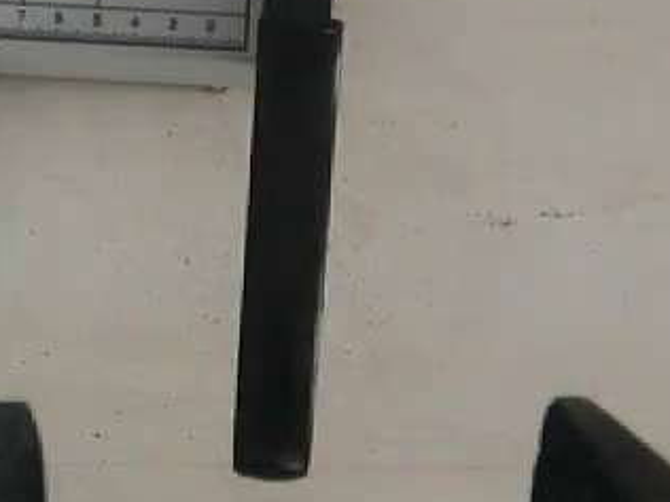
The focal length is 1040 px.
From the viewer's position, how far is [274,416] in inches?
5.39

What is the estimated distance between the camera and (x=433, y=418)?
0.30 m

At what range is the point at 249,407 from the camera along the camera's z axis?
0.14 meters

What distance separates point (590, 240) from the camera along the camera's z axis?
1.006ft

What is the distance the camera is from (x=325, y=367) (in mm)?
303

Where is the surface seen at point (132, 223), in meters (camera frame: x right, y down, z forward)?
(-0.060, -0.008, 0.306)

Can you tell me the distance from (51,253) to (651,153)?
178 millimetres

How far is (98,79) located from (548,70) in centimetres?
13.5

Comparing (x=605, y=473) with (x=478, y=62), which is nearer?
(x=605, y=473)

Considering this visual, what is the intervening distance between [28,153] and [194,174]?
0.05 meters

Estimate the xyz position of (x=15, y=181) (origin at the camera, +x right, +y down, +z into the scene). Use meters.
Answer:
(-0.095, -0.021, 0.307)

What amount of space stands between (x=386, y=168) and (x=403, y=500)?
0.312 feet

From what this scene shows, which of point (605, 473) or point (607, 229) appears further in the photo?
point (607, 229)

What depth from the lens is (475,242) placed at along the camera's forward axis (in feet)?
1.01

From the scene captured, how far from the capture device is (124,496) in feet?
0.98

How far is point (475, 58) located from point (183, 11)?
91 mm

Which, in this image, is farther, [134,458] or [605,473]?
[134,458]

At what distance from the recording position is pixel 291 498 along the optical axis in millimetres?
299

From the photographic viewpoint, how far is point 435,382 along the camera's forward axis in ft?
0.99

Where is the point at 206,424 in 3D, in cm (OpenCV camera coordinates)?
(-3.7, 5.0, 30.1)

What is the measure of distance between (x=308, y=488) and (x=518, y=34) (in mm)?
147
